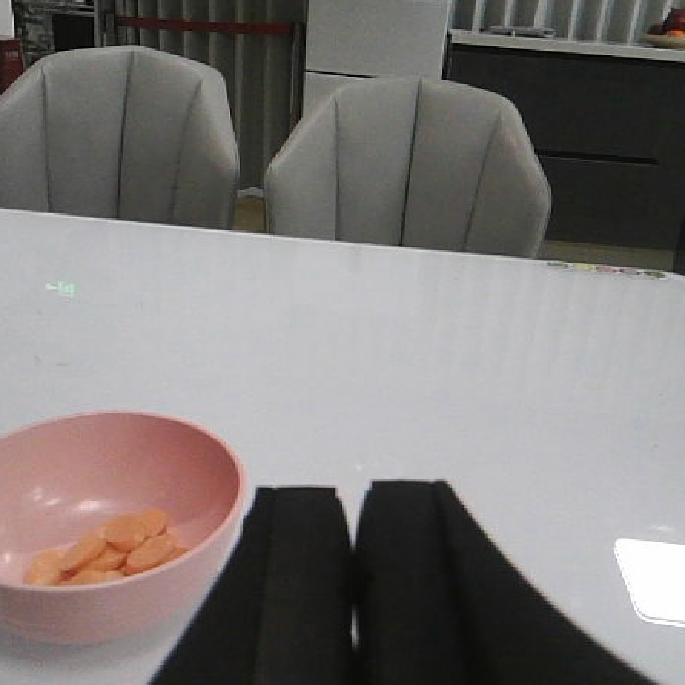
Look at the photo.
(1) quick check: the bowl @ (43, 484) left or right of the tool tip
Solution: left
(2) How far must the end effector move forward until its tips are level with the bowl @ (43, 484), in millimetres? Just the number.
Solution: 228
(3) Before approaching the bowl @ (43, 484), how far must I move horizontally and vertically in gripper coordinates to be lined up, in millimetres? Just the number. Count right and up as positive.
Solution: (-149, -131)
